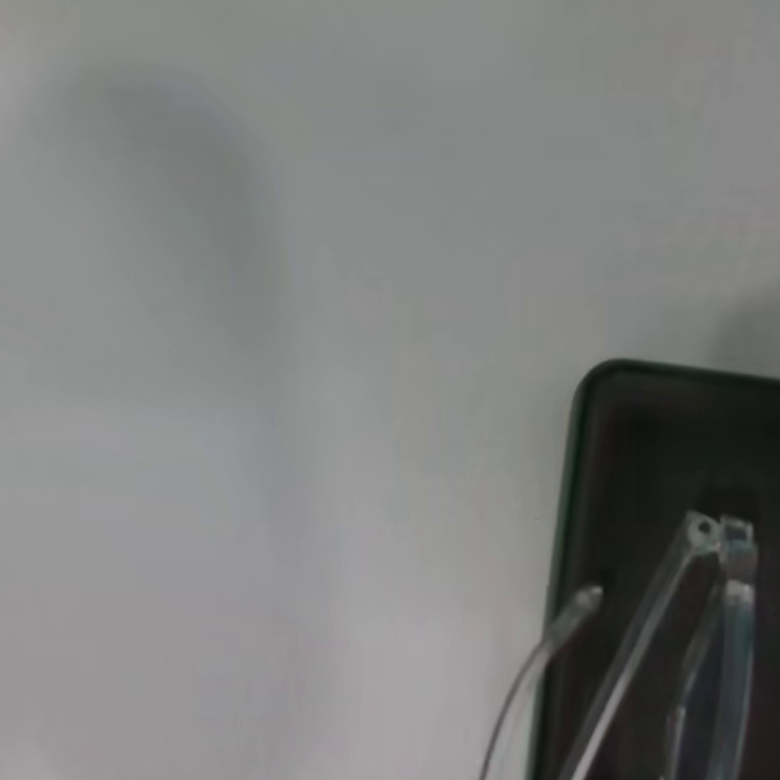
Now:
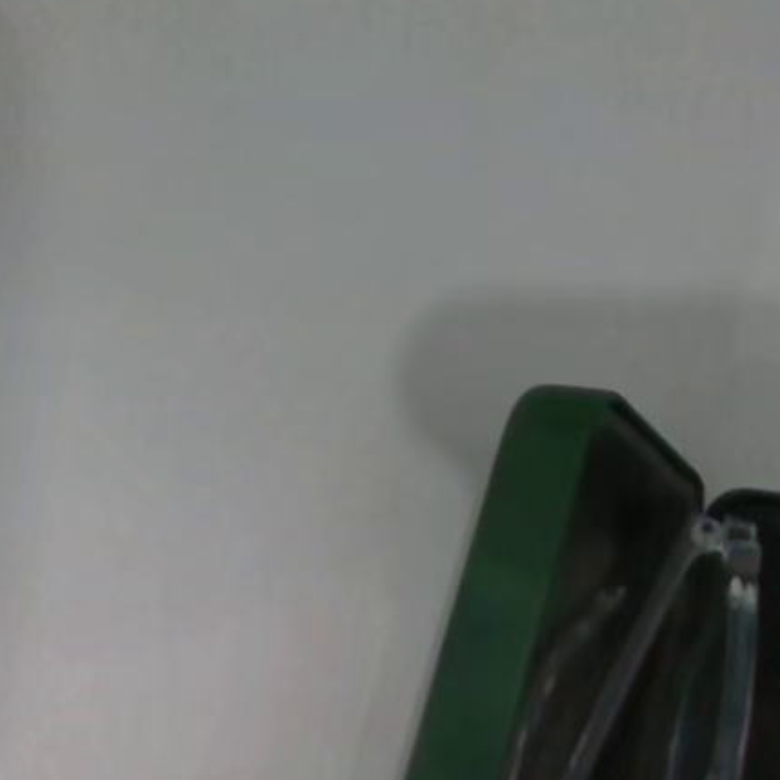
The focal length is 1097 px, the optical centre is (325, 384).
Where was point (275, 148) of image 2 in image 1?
[488, 174]
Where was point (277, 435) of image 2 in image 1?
[534, 428]
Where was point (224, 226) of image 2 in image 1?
[454, 253]
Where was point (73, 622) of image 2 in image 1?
[386, 615]
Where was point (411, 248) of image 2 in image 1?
[631, 235]
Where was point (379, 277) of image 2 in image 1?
[604, 268]
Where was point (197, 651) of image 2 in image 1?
[497, 629]
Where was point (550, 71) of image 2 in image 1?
[738, 42]
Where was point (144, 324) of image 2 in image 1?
[400, 351]
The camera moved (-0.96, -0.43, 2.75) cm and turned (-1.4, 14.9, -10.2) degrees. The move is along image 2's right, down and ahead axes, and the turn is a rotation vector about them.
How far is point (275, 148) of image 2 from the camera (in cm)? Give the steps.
In image 1: (488, 174)
Lens distortion: small
Corrected for the turn = (488, 174) rotated by (1.4, -14.9, 10.2) degrees = (240, 155)
Disparity in x = 240 - 275 = -35 px
Pixels from centre = 240 - 325 = -85 px
Depth = (focal length × move right - pixels from centre × move ahead) / disparity = (1097 × (-0.96) - (-85) × 2.75) / (-35) = (-1053.12 - (-233.75)) / (-35) = -819.37 / (-35) = 23.4 cm
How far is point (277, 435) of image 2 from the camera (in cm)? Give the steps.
In image 1: (534, 428)
Lens distortion: small
Corrected for the turn = (534, 428) rotated by (1.4, -14.9, 10.2) degrees = (239, 411)
Disparity in x = 239 - 277 = -38 px
Pixels from centre = 239 - 325 = -86 px
Depth = (focal length × move right - pixels from centre × move ahead) / disparity = (1097 × (-0.96) - (-86) × 2.75) / (-38) = (-1053.12 - (-236.5)) / (-38) = -816.62 / (-38) = 21.5 cm
